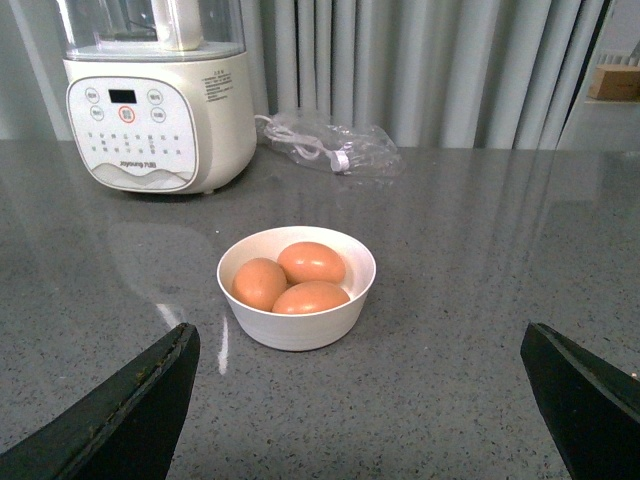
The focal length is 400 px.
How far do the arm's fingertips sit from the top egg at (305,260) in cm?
22.4 centimetres
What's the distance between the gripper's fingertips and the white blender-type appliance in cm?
41.7 centimetres
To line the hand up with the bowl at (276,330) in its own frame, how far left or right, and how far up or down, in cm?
Left by 3.8 centimetres, down by 11.3 centimetres
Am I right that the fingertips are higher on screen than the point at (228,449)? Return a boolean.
True
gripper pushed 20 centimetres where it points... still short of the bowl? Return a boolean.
False
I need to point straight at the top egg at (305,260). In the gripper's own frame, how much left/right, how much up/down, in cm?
Left by 2.1 centimetres, down by 10.3 centimetres
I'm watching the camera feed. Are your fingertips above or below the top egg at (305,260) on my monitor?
Below
